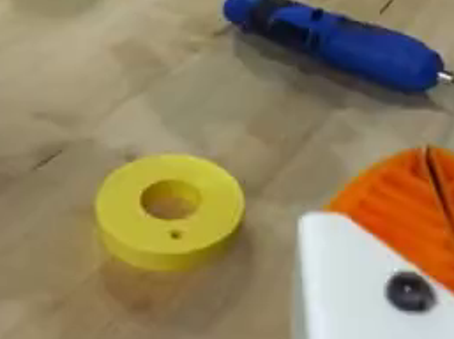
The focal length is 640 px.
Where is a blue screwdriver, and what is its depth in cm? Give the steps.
Location: (363, 48)
Edges: (332, 66), (347, 19)
Span in the image = √((347 - 332)² + (66 - 19)²) = 49 px
Real span ≈ 4.2 cm
Distance from the camera = focal length · real span / span in the image = 640 · 4.2 / 49 = 54.9 cm
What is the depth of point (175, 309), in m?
0.34
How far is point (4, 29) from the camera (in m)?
0.57
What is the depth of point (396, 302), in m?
0.11
